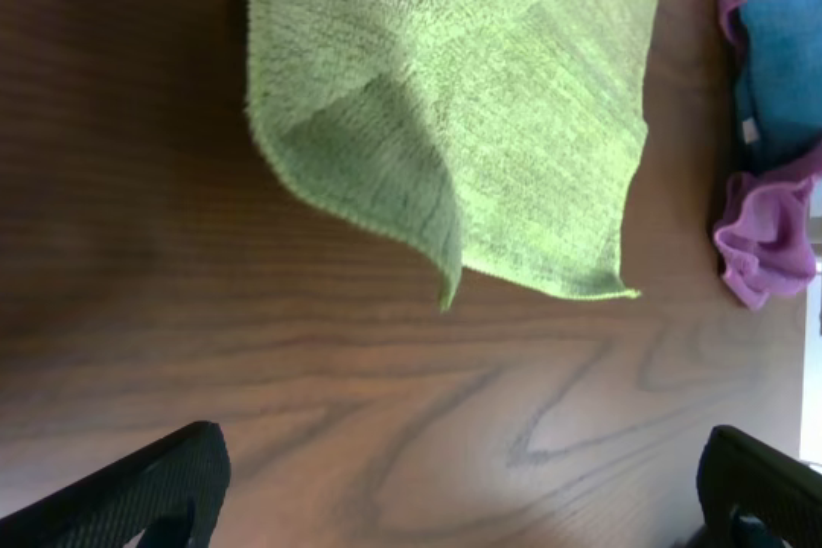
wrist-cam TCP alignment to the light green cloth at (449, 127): left by 0.3 centimetres and up by 3.7 centimetres
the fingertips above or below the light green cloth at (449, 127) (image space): below
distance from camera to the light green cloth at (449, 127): 20.4 centimetres
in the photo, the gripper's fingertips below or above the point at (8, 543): above
